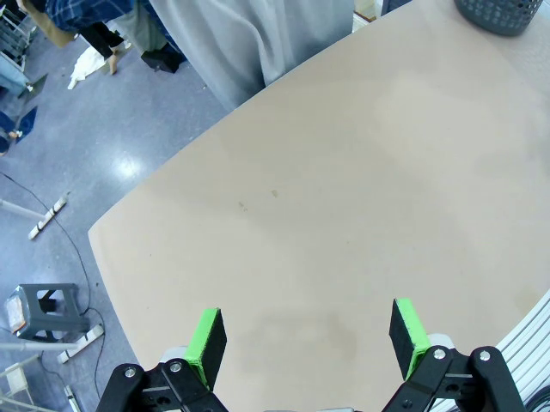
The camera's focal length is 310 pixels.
Q: How far off is pixel 465,158 from whoever took this picture, in metres? Roughly is fine.
A: 0.42 m
Q: Please tell me the depth of pixel 356,128 as seen from the camera. [metres] Roughly is fine.
A: 0.48 m
Q: Say the depth of pixel 26,61. [metres] Roughly is fine.
A: 2.71 m
Q: Estimate the true distance between pixel 46,182 and pixel 120,392. [metres] Roughly is fine.
A: 2.47 m
Q: is pixel 271,170 more distant from the lens than pixel 46,182
A: no
Q: Okay, pixel 120,392 versus pixel 201,224: which one's closer to the camera?
A: pixel 120,392
Q: Kindly provide the distance between pixel 465,158 and pixel 26,61. [metres] Roughly is fine.
A: 4.53 m
Q: If I drew a straight line from pixel 271,170 to pixel 201,224, how long would it be, in metres? Roughly is fine.
A: 0.15 m
